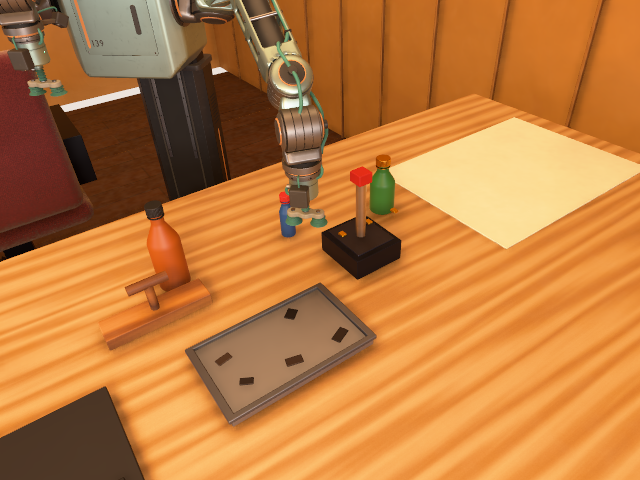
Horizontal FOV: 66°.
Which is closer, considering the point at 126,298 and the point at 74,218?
the point at 126,298

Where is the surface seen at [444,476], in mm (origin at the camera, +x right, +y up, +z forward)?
(161, -306, 644)

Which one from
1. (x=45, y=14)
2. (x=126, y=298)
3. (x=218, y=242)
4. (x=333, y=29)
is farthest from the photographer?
(x=333, y=29)

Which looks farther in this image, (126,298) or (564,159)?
(564,159)

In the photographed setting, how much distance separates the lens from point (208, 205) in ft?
3.893

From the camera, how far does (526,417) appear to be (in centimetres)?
70.5

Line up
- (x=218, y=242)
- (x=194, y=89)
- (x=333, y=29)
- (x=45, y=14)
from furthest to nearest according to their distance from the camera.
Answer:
(x=333, y=29), (x=194, y=89), (x=45, y=14), (x=218, y=242)

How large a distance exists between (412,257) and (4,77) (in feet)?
4.065

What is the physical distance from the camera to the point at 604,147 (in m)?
1.328

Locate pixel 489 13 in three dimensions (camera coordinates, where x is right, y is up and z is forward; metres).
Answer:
(0.661, 0.883, 1.936)

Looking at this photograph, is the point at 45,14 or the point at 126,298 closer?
the point at 126,298

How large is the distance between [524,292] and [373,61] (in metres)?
1.999

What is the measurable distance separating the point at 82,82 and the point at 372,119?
2.364 meters

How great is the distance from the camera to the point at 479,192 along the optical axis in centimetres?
117.2

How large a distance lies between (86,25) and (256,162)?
1673mm

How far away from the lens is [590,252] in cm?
98.7

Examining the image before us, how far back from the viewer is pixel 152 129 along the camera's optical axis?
1.633 meters

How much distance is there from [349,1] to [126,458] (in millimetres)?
2500

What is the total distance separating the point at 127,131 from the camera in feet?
10.946

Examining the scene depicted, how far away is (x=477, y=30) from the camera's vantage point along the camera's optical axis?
2010 millimetres

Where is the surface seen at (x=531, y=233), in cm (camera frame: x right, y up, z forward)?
(44.2, 1.4, 103.7)

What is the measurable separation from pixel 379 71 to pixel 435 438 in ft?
7.364

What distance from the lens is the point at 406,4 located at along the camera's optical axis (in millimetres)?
2273
